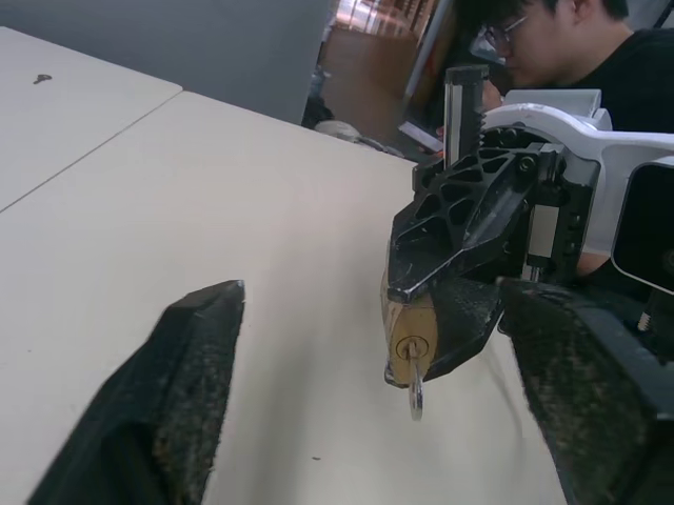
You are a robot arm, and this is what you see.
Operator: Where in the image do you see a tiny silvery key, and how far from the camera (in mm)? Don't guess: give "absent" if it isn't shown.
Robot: <414, 391>, 107 millimeters
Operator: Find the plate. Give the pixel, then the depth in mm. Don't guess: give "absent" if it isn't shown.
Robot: absent
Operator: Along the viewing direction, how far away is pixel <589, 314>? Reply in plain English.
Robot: The camera depth at pixel <589, 314> is 72 millimeters.
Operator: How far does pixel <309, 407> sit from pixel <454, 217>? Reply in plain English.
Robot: The direct distance between pixel <454, 217> and pixel <309, 407> works out to 152 millimeters.
